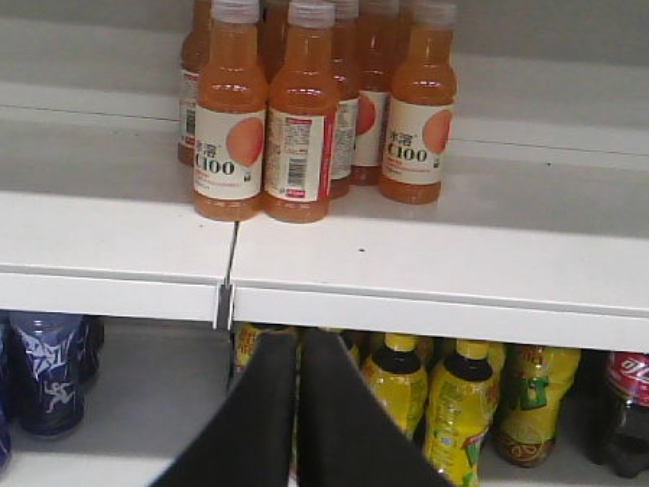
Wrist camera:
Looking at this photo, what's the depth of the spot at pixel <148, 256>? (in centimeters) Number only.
58.0

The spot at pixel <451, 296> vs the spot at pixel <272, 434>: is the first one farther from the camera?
Yes.

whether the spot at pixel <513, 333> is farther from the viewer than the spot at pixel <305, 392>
Yes.

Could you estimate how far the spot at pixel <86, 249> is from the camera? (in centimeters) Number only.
58.1

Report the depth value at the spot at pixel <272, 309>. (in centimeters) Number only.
56.7

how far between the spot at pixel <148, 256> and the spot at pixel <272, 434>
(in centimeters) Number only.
51.4

